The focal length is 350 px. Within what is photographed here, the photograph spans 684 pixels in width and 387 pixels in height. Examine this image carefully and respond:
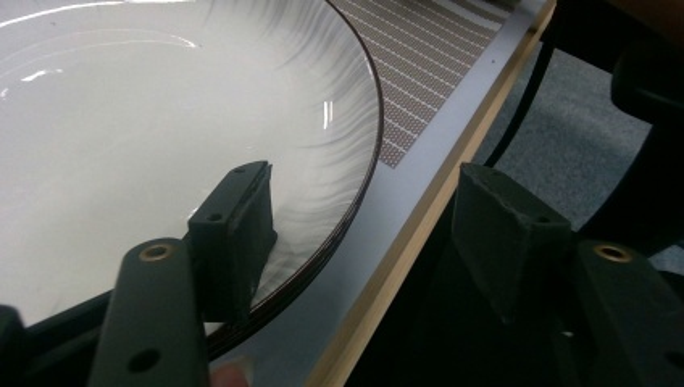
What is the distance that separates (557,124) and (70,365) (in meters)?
1.484

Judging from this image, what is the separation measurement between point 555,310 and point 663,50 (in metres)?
0.298

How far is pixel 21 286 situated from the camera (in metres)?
0.106

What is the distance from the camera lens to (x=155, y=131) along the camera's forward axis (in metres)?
0.145

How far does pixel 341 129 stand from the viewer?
0.139 m

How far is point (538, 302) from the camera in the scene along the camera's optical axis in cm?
7.8

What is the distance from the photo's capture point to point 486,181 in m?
0.093

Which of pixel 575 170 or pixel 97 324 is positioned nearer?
pixel 97 324

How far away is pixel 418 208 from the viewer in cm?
16.4

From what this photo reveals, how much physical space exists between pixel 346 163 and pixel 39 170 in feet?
0.367

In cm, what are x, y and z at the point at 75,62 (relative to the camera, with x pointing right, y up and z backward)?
(-11.8, 5.8, -15.4)

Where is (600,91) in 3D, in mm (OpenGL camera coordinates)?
(1052, 414, -1406)

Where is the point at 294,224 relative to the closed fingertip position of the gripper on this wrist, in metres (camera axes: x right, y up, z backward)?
(-0.027, -0.009, -0.013)

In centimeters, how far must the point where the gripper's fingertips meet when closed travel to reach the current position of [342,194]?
1.2

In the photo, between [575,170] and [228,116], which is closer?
[228,116]

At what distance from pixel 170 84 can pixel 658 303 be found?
0.583 feet

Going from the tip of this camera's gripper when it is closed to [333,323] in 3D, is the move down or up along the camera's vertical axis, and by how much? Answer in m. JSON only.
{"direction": "down", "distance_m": 0.046}

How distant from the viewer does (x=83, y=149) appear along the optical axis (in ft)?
0.441

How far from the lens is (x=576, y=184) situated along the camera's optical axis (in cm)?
112.8

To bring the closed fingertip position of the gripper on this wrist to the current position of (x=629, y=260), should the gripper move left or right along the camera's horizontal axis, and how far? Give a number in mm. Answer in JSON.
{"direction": "right", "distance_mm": 46}

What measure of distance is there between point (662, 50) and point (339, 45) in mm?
267

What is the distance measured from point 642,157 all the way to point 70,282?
0.370 m

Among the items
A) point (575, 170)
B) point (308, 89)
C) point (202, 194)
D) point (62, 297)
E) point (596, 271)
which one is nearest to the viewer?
point (596, 271)

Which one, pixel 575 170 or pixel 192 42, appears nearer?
pixel 192 42

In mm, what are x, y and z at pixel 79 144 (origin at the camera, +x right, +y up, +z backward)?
(-102, 19, -135)

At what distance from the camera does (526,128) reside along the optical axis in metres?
1.227

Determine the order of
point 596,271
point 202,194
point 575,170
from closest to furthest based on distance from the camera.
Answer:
point 596,271
point 202,194
point 575,170
